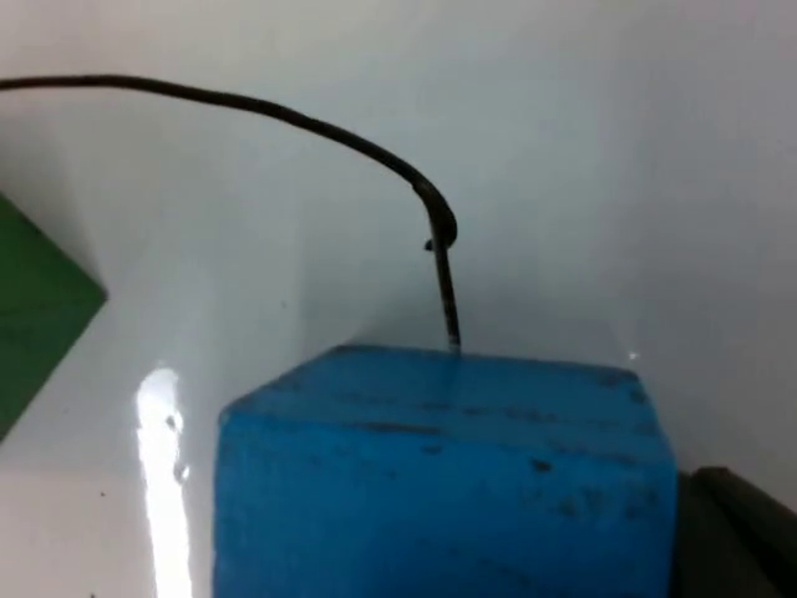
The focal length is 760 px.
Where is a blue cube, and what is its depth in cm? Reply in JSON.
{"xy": [448, 486], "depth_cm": 8.3}
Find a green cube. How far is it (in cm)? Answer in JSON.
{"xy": [31, 324], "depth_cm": 12.8}
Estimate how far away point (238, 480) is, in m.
0.091
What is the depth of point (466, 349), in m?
0.127
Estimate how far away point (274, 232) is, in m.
0.132
